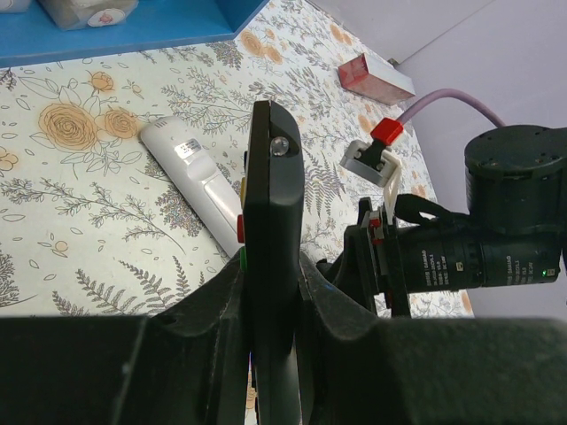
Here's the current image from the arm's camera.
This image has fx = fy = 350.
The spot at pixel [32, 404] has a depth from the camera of 29 mm.
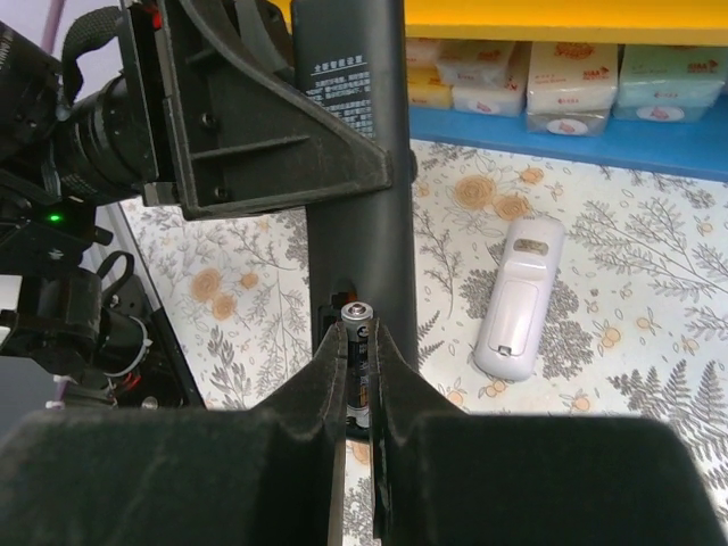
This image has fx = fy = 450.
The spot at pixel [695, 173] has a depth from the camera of 368 mm.
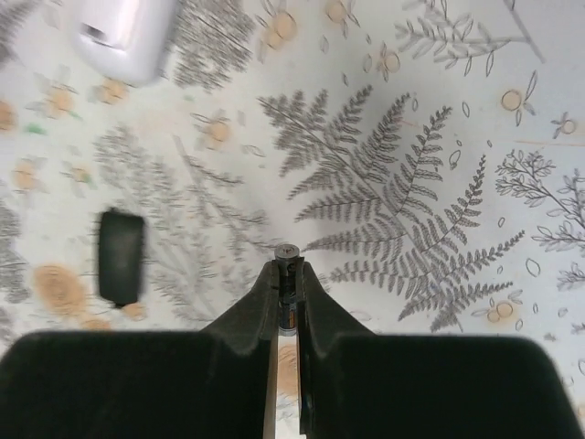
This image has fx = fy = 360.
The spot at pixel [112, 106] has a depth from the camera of 195 mm.
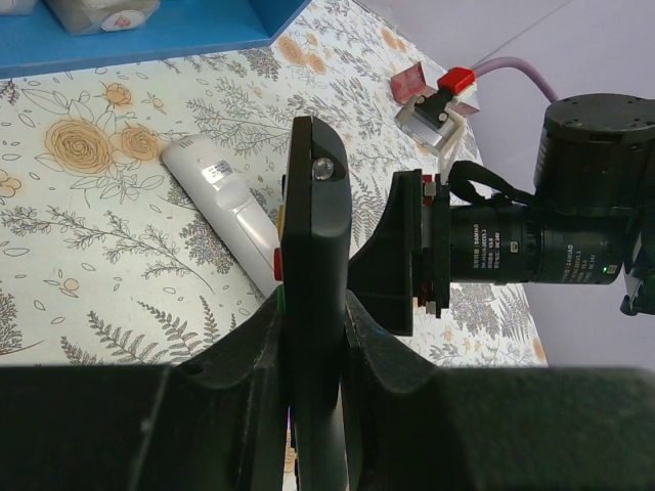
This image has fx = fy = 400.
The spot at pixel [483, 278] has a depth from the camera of 273 mm.
